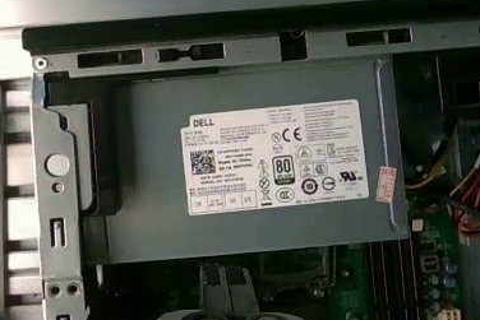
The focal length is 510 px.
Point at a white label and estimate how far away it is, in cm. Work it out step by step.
Location: (280, 156)
Edges: (184, 166), (363, 148)
Span in pixels = √((363 − 184)² + (166 − 148)²) = 180 px
Real span ≈ 7.7 cm
Depth = focal length × real span / span in pixels = 510 × 7.7 / 180 = 21.8 cm
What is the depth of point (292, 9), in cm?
20.8
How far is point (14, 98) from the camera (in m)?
0.38
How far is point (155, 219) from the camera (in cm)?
21.5
